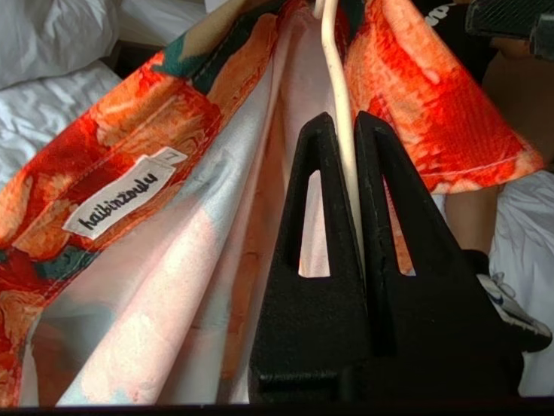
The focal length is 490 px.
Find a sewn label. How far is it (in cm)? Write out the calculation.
Pixel: (126, 194)
Edge pixels: (75, 232), (179, 152)
Span in the image = sqrt((179 - 75)**2 + (232 - 152)**2) = 131 px
Physical span ~ 4.6 cm
Depth = focal length * physical span / span in the image = 490 * 4.6 / 131 = 17.2 cm
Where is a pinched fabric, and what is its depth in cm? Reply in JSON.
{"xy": [19, 258], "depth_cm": 16.6}
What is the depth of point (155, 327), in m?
0.17
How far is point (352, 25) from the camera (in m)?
0.15
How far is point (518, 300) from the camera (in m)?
1.14
